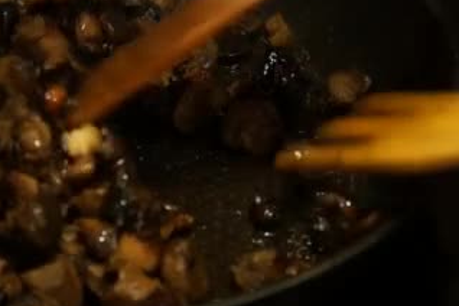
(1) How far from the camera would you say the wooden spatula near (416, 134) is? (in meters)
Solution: 0.595 m.
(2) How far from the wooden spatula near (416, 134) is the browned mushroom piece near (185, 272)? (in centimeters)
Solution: 13.2 cm.
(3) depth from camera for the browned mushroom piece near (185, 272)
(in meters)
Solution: 0.676 m.
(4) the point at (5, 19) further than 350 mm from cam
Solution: Yep.
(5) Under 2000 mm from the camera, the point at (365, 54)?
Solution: Yep.
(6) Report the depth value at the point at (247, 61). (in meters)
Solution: 0.785 m.
